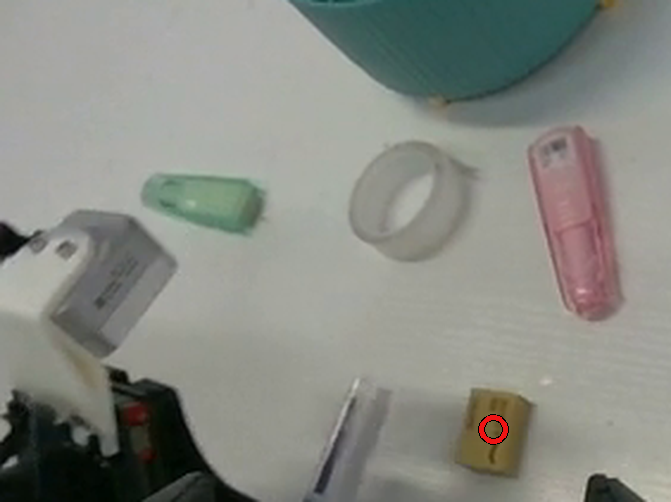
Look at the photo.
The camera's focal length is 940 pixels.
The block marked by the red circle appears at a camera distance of 0.373 m.
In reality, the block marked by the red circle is 0.026 m wide.
